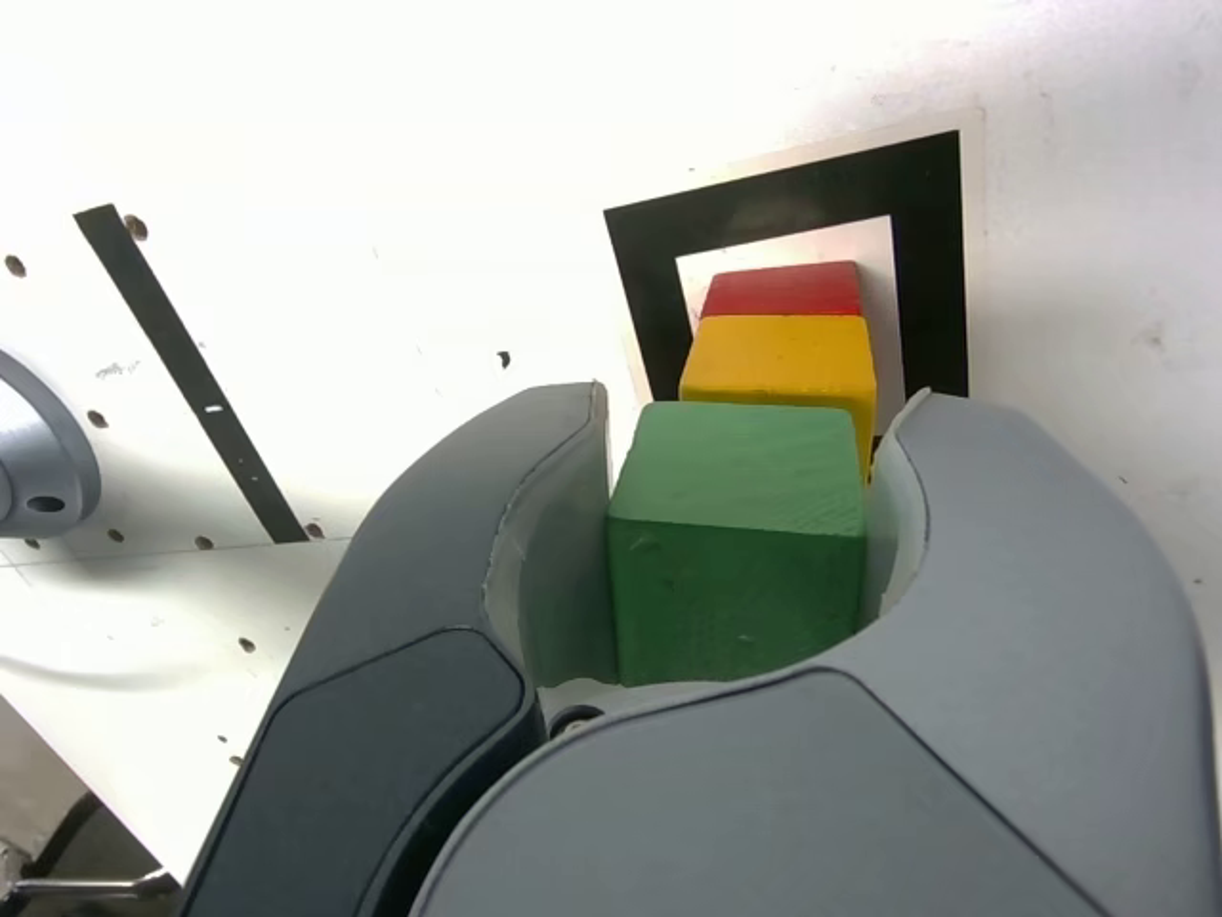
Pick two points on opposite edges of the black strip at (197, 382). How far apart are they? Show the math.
Physical size ≈ 14.8 cm
Edge pixels: (92, 210), (294, 541)
Apparent size = √((294 − 92)² + (541 − 210)²) = 388 px
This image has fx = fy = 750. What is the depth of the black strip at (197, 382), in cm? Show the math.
Depth = focal length × physical size / apparent size = 750 × 14.8 / 388 = 28.6 cm
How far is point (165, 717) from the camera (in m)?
0.442
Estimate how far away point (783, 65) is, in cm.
19.1
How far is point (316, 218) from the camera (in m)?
0.244
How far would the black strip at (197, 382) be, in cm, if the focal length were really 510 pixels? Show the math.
Depth = focal length × physical size / apparent size = 510 × 14.8 / 388 = 19.5 cm
